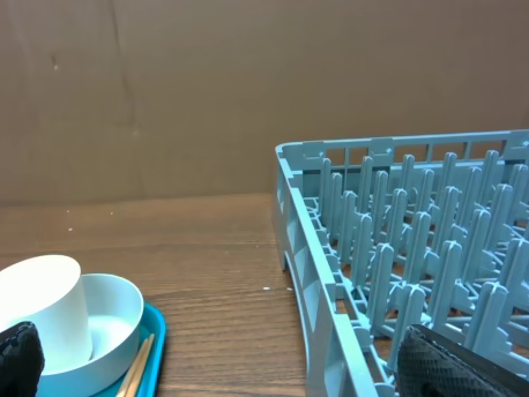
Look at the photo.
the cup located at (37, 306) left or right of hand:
left
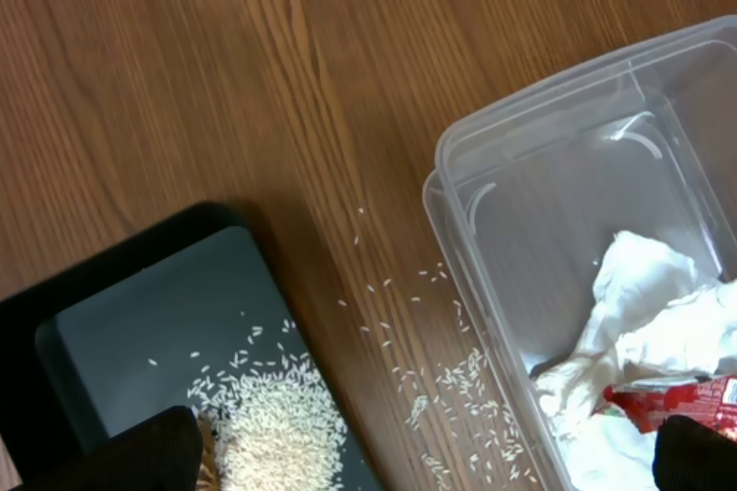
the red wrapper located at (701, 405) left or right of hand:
right
